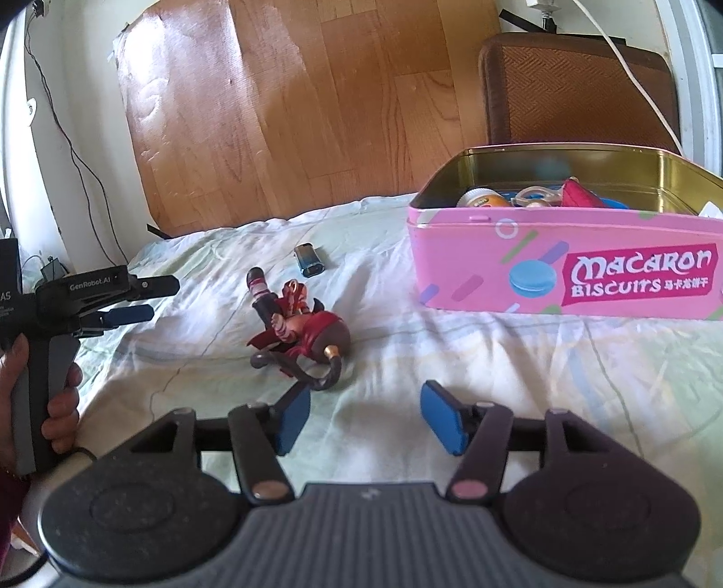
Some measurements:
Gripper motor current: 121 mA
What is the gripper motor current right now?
The gripper motor current is 121 mA.
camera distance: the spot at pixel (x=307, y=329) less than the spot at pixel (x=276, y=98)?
yes
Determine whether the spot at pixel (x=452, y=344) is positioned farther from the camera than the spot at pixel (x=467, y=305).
no
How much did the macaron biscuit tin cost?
Can't tell from the photo.
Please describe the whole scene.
A gripper with blue-tipped fingers reaches over a surface covered by a pale, wrinkled cloth. A dark red figurine and a small dark object lie on the cloth, with an open pink biscuit tin holding assorted items to the right. At the left a hand holds another black gripper, and a wood-patterned panel and a brown chair back stand behind.
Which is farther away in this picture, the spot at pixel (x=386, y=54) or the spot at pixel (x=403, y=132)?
the spot at pixel (x=403, y=132)
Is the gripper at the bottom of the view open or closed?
It's open.
